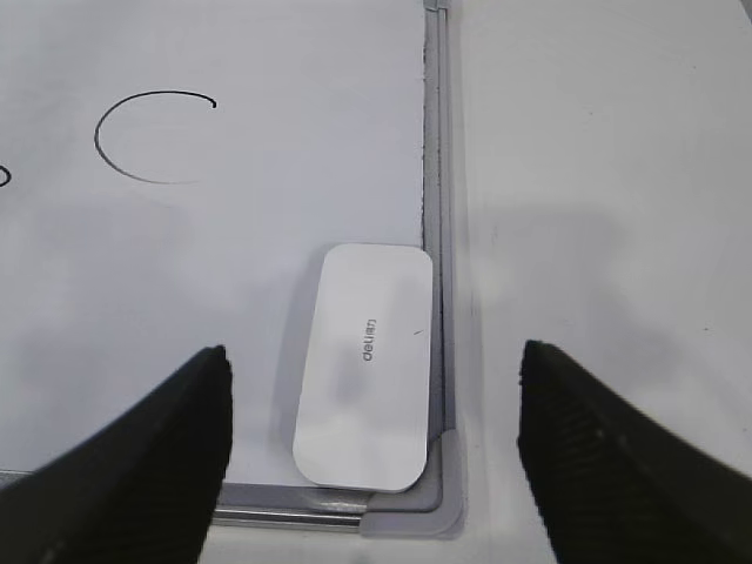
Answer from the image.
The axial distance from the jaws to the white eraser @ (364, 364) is 0.134 metres.
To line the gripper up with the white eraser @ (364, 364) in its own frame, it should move 0.002 metres to the left and 0.089 metres down.
